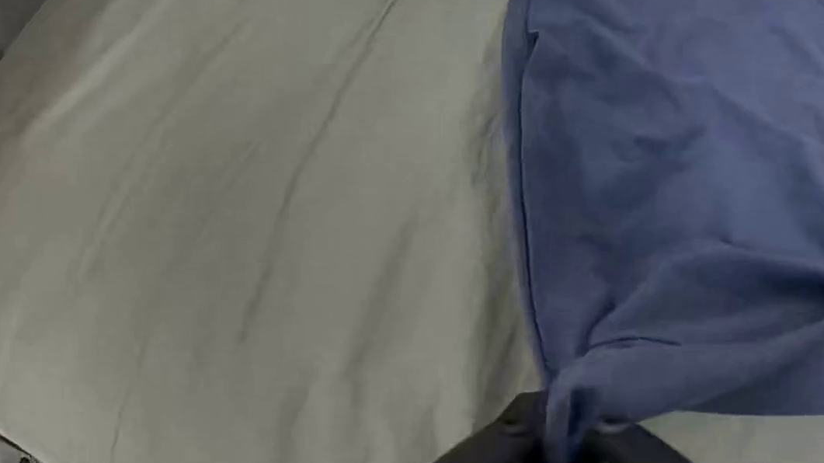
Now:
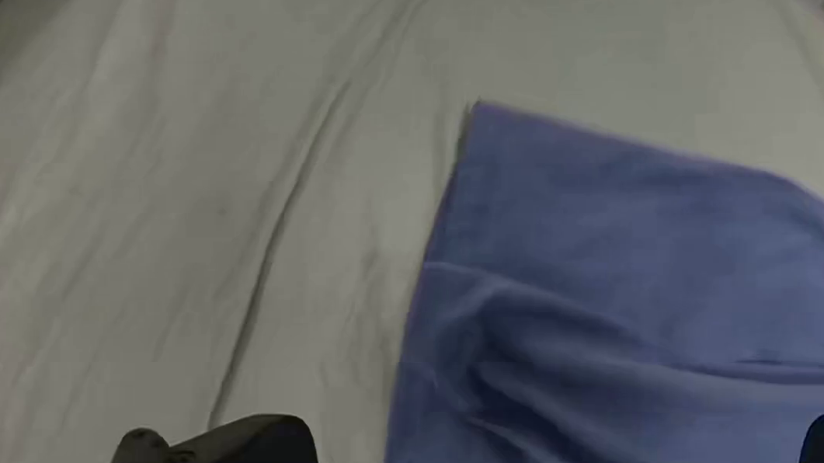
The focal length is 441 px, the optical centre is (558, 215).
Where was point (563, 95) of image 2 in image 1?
out of view
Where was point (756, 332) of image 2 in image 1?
[765, 17]
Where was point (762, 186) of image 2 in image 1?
out of view
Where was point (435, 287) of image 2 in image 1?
out of view
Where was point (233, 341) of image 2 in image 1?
out of view
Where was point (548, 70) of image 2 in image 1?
out of view
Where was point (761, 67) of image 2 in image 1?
out of view
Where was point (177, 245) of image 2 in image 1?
out of view
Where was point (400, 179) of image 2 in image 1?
out of view
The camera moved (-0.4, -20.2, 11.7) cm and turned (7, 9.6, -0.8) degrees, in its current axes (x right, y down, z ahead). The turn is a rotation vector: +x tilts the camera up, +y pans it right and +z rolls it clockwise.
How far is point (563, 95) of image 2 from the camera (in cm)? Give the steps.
Same point in image 1: out of view, so can't triangulate
Estimated depth ≈ 31.9 cm
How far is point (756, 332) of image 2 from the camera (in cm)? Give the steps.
Same point in image 1: (765, 17)
Lens distortion: too large to triangulate
Estimated depth ≈ 25.8 cm
